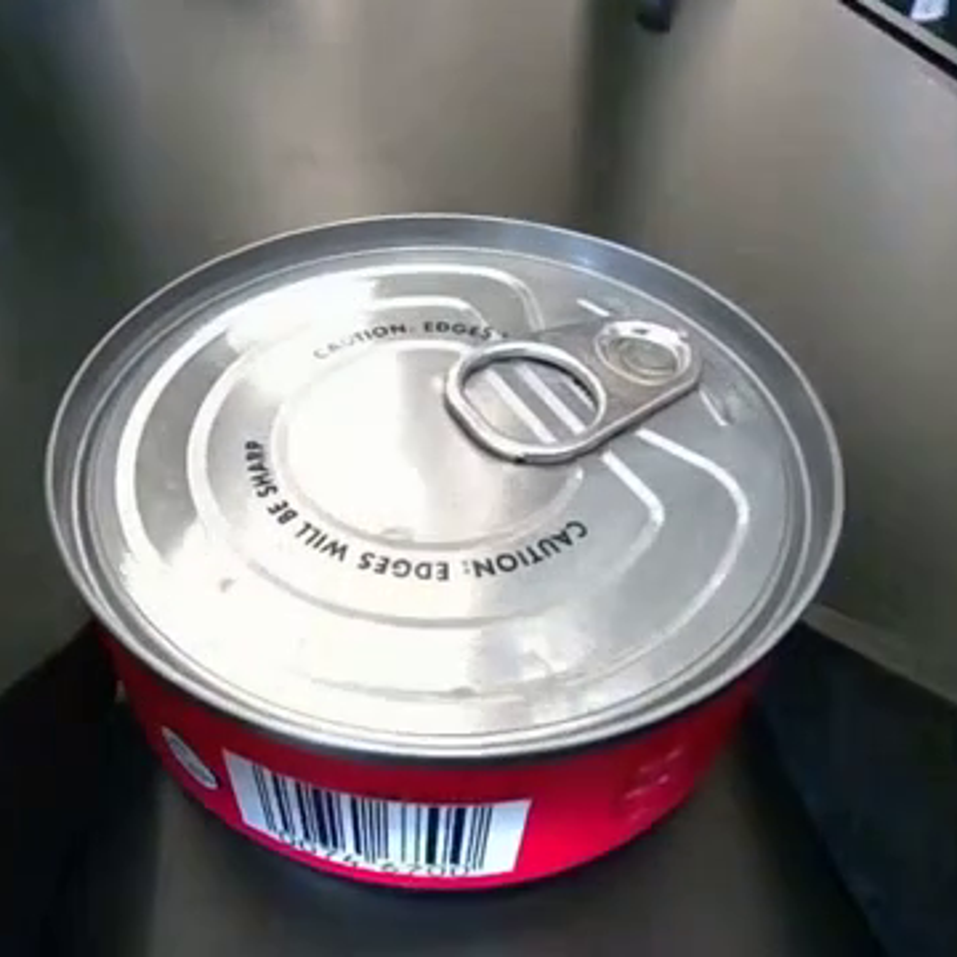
Aiming the tool tip at the silver tin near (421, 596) without moving forward requires 4mm to the left and 18mm up.
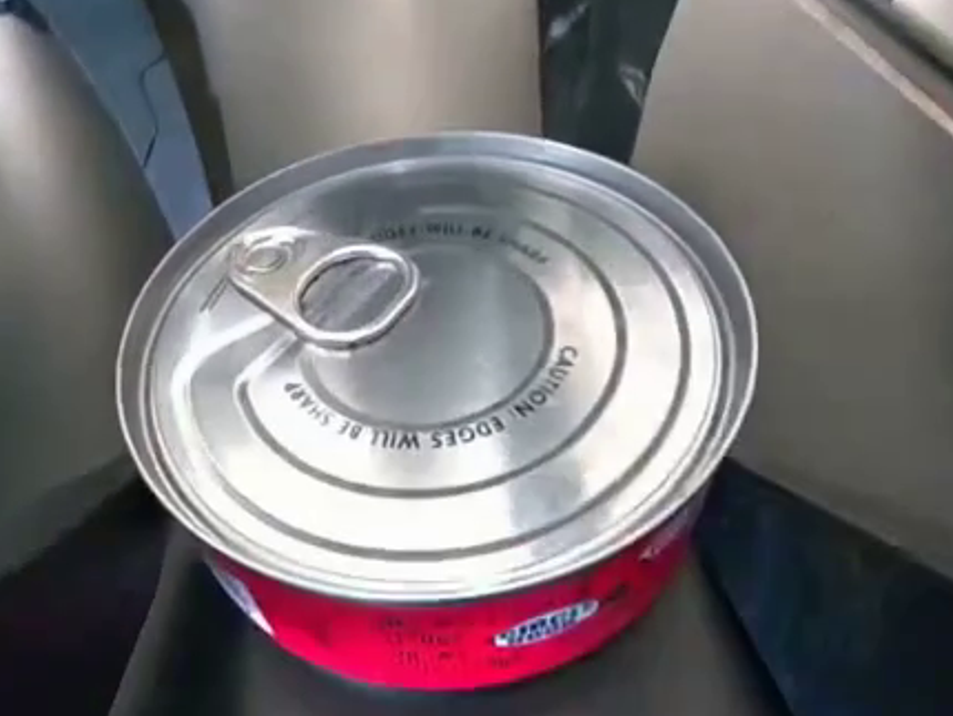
Aiming the tool tip at the silver pull-tab lid near (282, 256) without moving forward requires 22mm to the left and 34mm up.
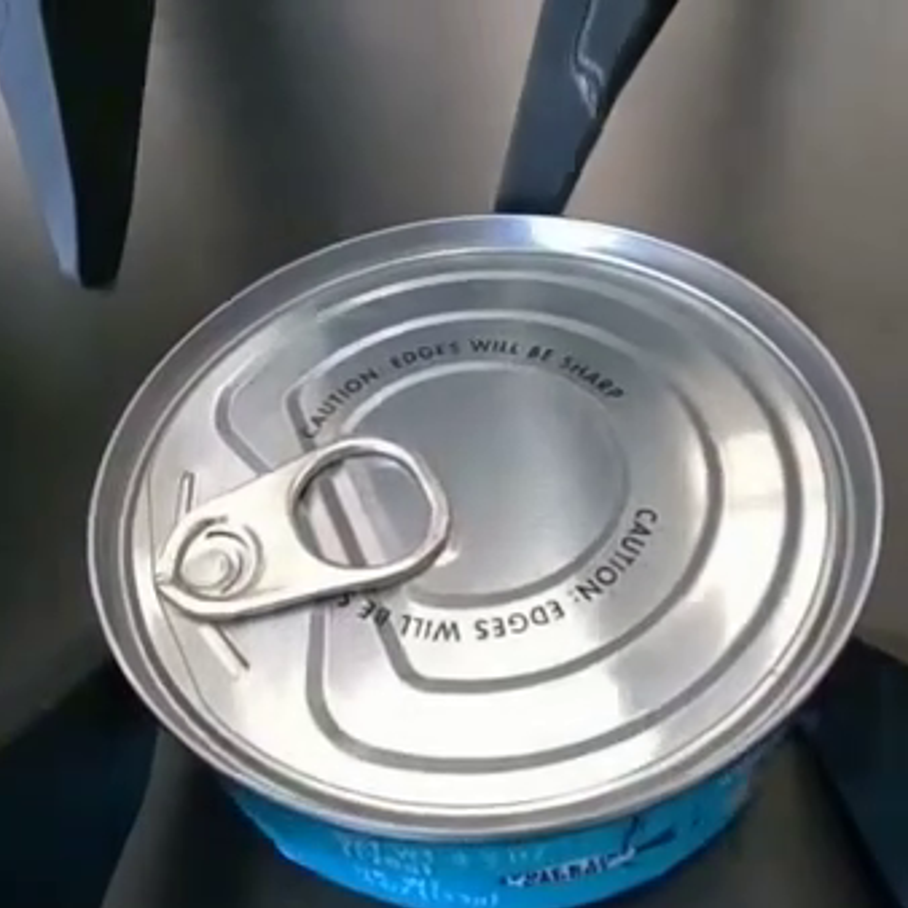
Aiming the tool tip at the tin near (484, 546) without moving forward requires 3mm to the left and 23mm up.
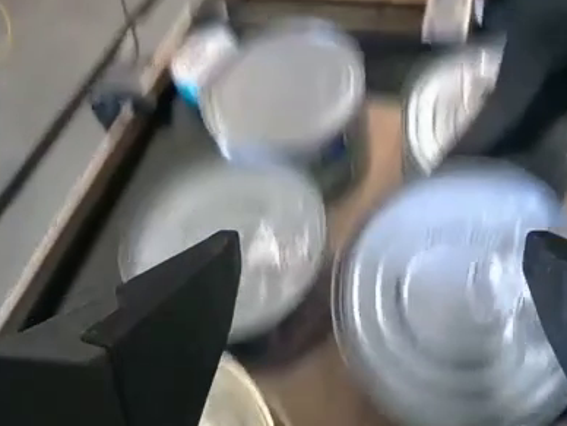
Aiming the tool tip at the silver-lidded tin near (284, 98) without moving forward requires 40mm to the left and 6mm up.
